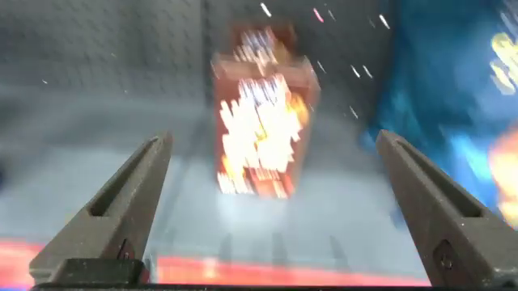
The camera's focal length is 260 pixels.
Query: For a 40 millimetres opening, is the brown biscuit box at (267, 93) narrow enough? (Y/N)
Result: N
Query: distance camera the red shelf lip at (179, 270)
A rough figure will do. Tell me briefly.
Result: The red shelf lip at (179, 270) sits about 245 millimetres away.
Query: Could you estimate how far the brown biscuit box at (267, 93) is from the camera? A rough figure will do. Tell me briefly.
Result: Somewhere near 240 millimetres.
